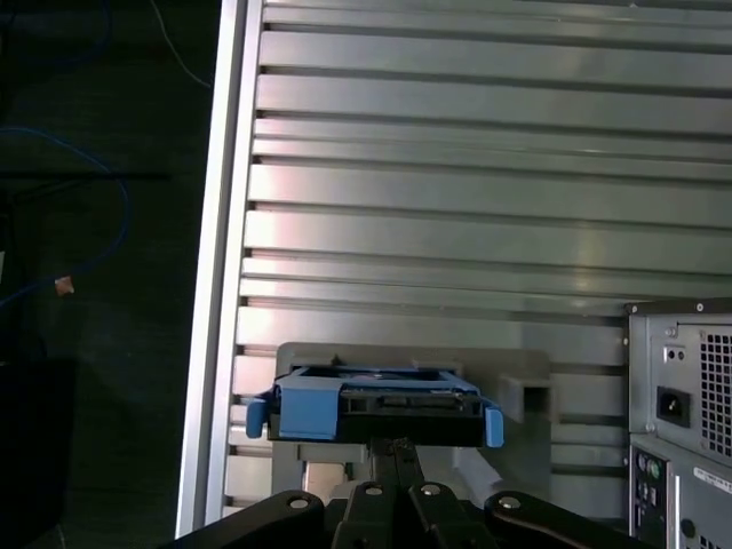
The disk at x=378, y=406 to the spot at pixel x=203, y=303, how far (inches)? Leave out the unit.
8.4
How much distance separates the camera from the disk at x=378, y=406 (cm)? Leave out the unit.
21.0
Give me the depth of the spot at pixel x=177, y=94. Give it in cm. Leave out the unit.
122.0
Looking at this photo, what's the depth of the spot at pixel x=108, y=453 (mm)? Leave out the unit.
1132
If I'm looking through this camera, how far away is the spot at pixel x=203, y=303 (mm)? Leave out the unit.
367
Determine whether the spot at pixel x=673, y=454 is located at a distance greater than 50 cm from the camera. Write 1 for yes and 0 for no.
0
